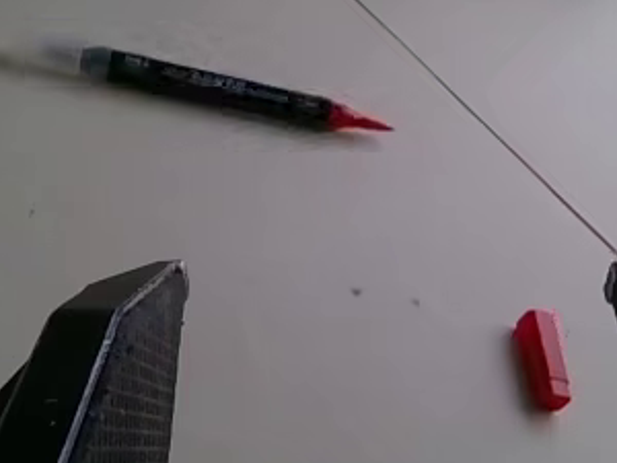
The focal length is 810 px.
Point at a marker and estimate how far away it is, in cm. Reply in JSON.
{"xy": [157, 77], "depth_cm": 25.3}
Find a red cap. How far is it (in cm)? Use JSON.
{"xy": [537, 334], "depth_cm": 23.0}
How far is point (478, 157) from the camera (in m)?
0.290
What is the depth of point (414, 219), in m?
0.256
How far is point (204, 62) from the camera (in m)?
0.274
